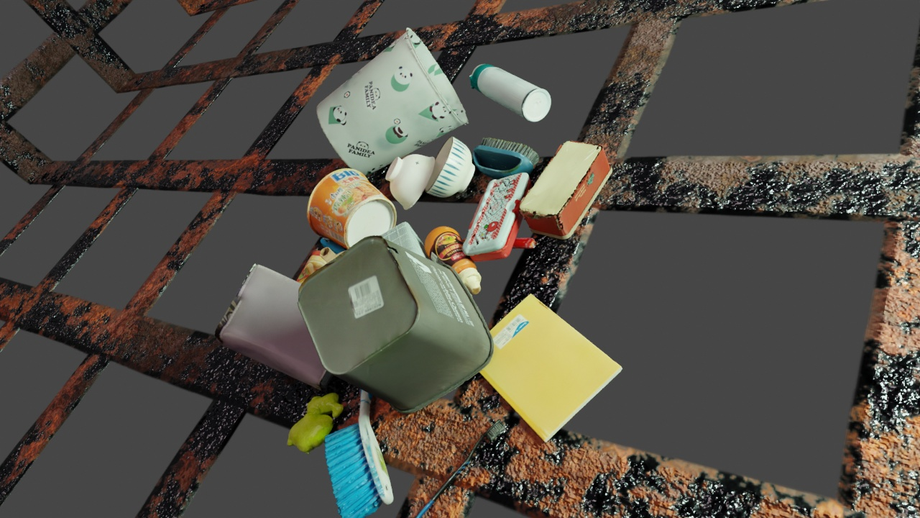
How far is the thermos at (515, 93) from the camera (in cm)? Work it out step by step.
Edges: (471, 73), (548, 112)
Real size across the line of sight ≈ 18.0 cm
Size in the image = √((548 - 471)² + (112 - 73)²) = 86 px
Focal length ≈ 660 px
Depth = focal length · real size / size in the image = 660 · 18.0 / 86 = 138.1 cm
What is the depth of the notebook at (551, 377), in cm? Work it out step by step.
Edges: (501, 319), (584, 406)
Real size across the line of sight ≈ 17.3 cm
Size in the image = √((584 - 501)² + (406 - 319)²) = 120 px
Depth = focal length · real size / size in the image = 660 · 17.3 / 120 = 95.2 cm
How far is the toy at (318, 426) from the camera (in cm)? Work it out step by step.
Edges: (335, 393), (298, 449)
Real size across the line of sight ≈ 10.7 cm
Size in the image = √((335 - 298)² + (449 - 393)²) = 67 px
Depth = focal length · real size / size in the image = 660 · 10.7 / 67 = 105.4 cm
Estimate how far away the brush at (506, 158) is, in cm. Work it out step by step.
Edges: (473, 150), (537, 163)
Real size across the line of sight ≈ 12.3 cm
Size in the image = √((537 - 473)² + (163 - 150)²) = 65 px
Depth = focal length · real size / size in the image = 660 · 12.3 / 65 = 124.9 cm
